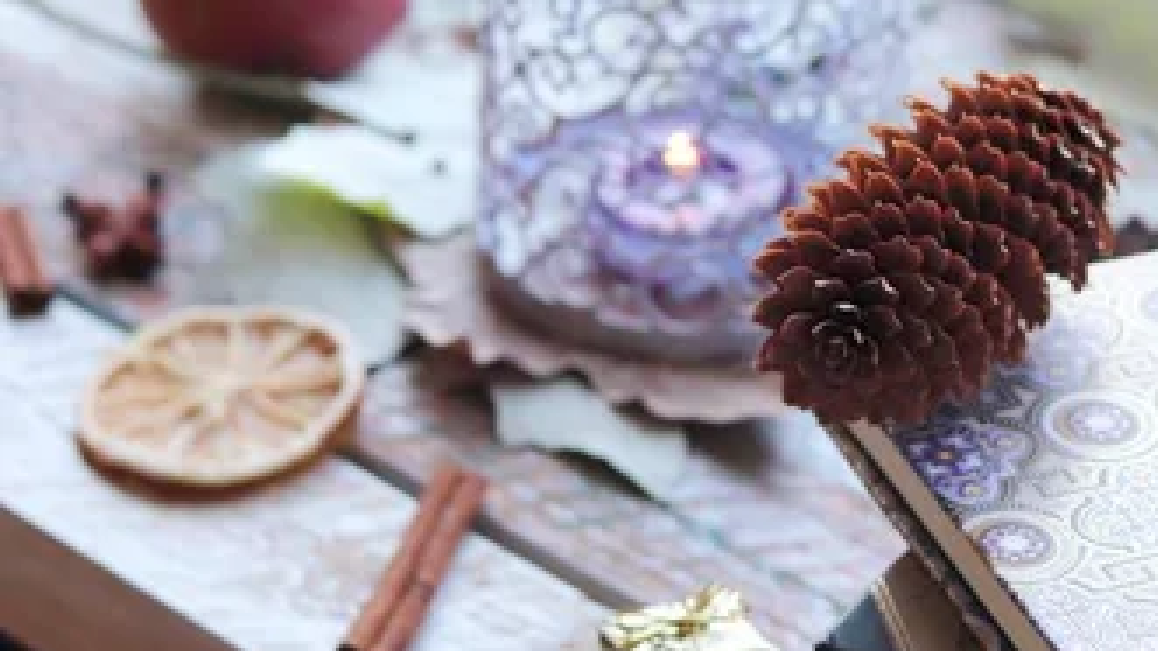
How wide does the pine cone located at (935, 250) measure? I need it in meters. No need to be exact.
0.05 m.

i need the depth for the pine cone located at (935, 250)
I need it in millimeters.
794 mm.

